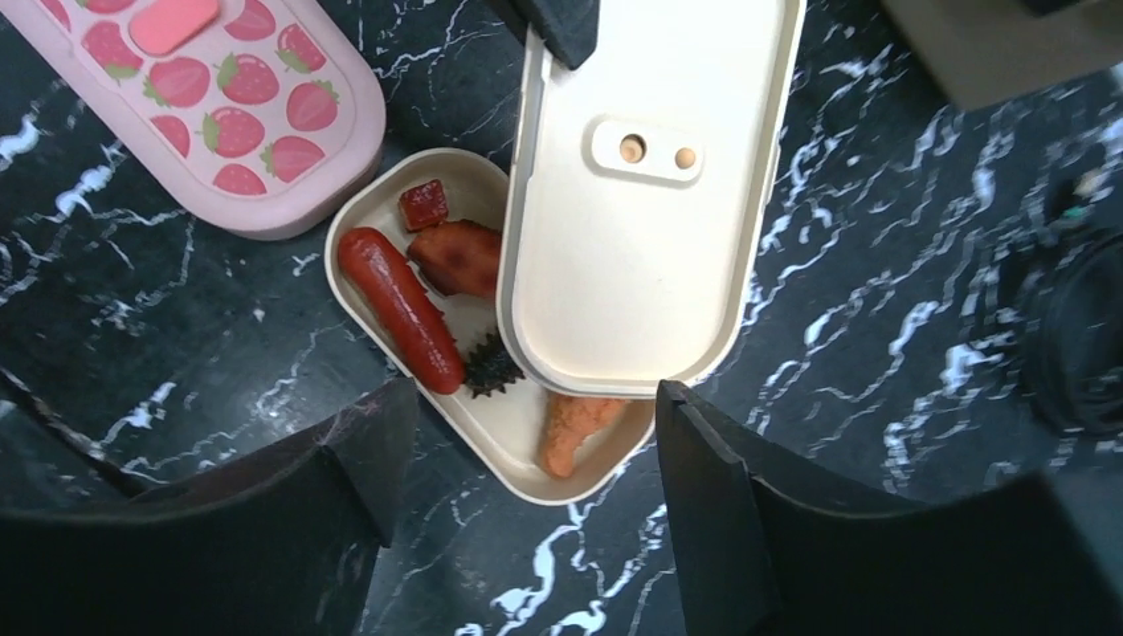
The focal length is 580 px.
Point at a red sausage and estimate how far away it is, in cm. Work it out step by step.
Location: (372, 261)
Opposite edges: (351, 230), (458, 389)
Apparent size = √((458 - 351)² + (389 - 230)²) = 192 px
True size ≈ 9.3 cm
Depth = focal length · true size / apparent size = 580 · 9.3 / 192 = 28.1 cm
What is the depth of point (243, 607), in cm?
6.8
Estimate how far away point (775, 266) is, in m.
0.381
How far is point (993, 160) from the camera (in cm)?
43.5
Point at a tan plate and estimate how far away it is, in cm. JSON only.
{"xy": [497, 423], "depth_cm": 32.3}
